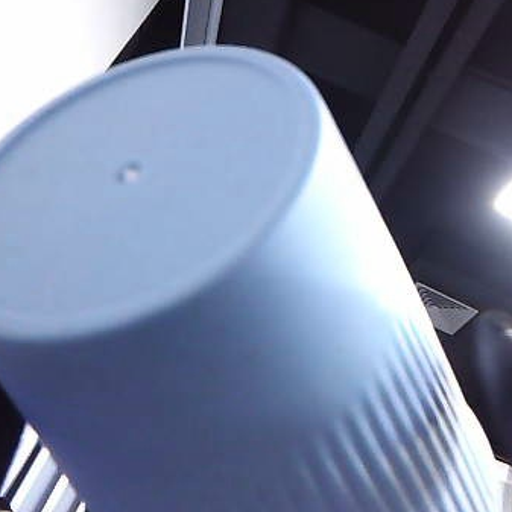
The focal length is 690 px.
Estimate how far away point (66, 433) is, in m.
0.091
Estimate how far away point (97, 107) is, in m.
0.107
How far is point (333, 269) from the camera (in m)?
0.088
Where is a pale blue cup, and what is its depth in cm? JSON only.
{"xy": [205, 336], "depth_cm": 8.1}
